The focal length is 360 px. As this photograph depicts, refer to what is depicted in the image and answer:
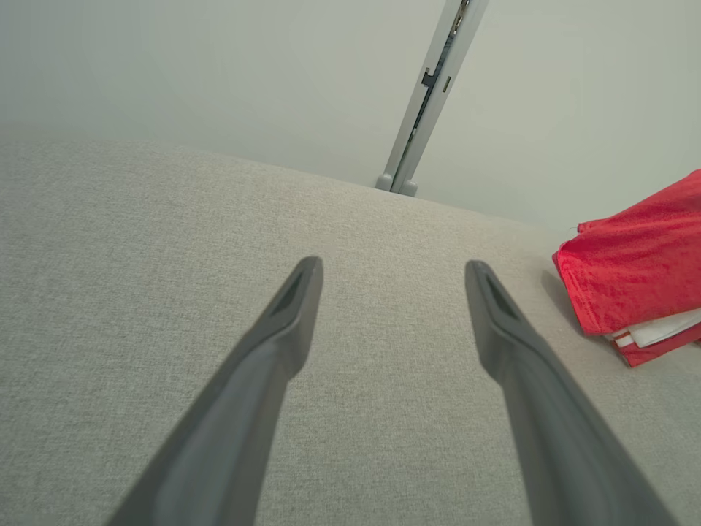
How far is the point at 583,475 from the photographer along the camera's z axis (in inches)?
2.02

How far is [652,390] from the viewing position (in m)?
0.343

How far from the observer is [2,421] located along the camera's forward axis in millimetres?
191

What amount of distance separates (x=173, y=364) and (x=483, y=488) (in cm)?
21.8

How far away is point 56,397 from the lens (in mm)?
205

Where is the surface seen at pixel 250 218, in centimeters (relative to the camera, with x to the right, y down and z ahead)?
(-10.0, -4.5, 36.6)

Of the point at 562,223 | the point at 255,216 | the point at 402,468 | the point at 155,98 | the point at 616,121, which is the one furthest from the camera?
the point at 562,223

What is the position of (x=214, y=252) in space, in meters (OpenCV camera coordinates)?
(-0.116, -0.009, 0.315)

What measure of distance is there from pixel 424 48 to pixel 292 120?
1.048 feet

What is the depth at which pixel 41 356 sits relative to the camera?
0.716 feet

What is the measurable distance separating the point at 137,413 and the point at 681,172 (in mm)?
1336

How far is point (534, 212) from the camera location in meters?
0.995

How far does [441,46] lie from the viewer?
2.346ft

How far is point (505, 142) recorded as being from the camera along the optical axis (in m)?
0.860

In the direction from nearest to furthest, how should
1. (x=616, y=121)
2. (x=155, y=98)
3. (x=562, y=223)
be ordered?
(x=155, y=98), (x=616, y=121), (x=562, y=223)

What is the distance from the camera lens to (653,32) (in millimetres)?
700

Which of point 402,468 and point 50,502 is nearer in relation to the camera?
point 50,502

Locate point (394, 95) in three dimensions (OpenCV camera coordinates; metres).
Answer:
(0.098, -0.371, 0.770)

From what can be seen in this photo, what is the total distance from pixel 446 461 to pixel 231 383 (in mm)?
221

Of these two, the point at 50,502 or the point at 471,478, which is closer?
the point at 50,502

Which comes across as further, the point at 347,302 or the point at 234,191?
the point at 234,191

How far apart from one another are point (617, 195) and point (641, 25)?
452mm

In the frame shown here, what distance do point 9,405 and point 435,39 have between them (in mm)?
821
